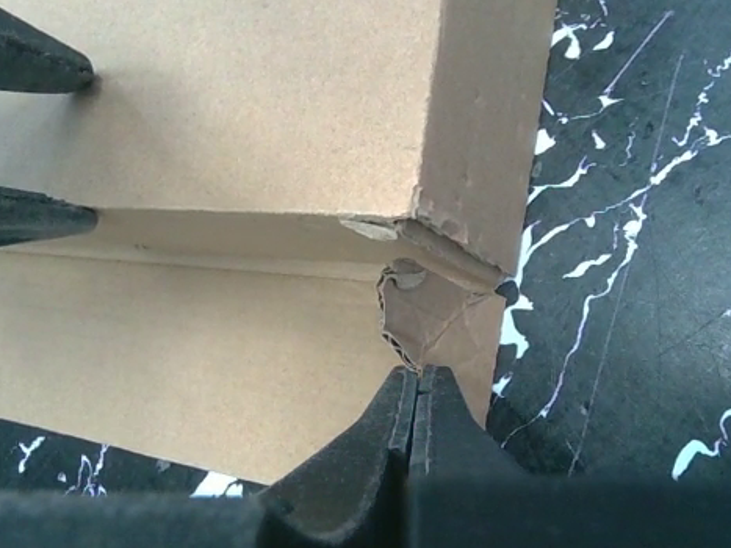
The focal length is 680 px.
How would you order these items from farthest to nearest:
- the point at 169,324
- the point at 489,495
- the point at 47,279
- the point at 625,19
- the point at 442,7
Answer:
the point at 47,279, the point at 169,324, the point at 625,19, the point at 442,7, the point at 489,495

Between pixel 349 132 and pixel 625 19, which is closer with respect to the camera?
pixel 349 132

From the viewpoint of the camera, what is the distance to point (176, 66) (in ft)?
0.51

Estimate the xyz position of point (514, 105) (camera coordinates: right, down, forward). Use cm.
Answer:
(3.6, -4.0, 16.0)

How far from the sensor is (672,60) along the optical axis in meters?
0.16

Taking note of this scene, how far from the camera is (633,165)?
0.16 metres

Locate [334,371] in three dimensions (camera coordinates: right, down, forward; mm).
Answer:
(-8, 27, 189)

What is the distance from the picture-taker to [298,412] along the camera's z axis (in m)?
0.19

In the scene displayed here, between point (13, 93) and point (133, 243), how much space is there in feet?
0.15

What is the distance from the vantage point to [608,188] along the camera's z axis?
16.3 centimetres

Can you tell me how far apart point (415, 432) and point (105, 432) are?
16.1 centimetres

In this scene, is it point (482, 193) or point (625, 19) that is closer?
point (482, 193)

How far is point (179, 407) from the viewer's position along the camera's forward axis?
216 mm

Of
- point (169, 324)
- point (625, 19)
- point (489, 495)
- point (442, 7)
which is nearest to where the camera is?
point (489, 495)

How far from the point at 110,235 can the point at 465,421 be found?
13.1 cm

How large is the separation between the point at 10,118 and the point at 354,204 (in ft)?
0.35

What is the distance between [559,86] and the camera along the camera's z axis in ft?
0.57

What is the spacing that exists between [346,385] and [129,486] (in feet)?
0.29

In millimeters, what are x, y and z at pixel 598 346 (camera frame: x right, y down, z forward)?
(56, 17, 158)

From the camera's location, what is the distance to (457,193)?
0.14 m

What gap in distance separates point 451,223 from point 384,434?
52 millimetres

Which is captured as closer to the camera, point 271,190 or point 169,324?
point 271,190

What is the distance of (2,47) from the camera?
0.493ft
